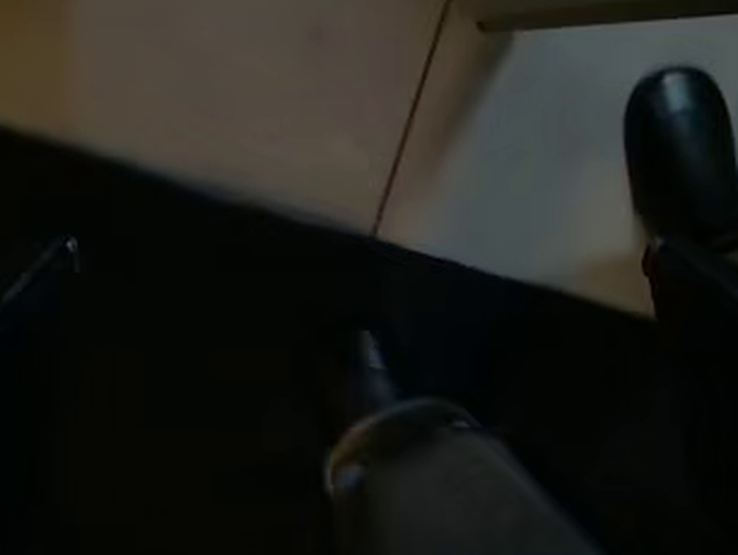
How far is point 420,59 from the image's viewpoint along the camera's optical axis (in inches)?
24.04

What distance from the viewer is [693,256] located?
0.106m

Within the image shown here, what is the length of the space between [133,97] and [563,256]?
0.293 meters

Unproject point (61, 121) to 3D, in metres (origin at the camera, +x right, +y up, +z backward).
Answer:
(-0.191, 0.096, -0.592)

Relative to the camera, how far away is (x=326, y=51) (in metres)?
0.607

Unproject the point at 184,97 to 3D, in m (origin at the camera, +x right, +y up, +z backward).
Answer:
(-0.115, 0.112, -0.601)

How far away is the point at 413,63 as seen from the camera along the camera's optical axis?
61.2 centimetres

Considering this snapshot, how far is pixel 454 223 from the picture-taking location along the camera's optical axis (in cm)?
64.4

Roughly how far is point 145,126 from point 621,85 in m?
0.305

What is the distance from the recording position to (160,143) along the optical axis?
1.982 feet

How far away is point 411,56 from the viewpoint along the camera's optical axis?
0.611m

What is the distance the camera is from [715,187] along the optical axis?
0.617m

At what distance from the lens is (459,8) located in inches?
24.09

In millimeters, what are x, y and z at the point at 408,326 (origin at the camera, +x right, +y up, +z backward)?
(25, -31, -654)
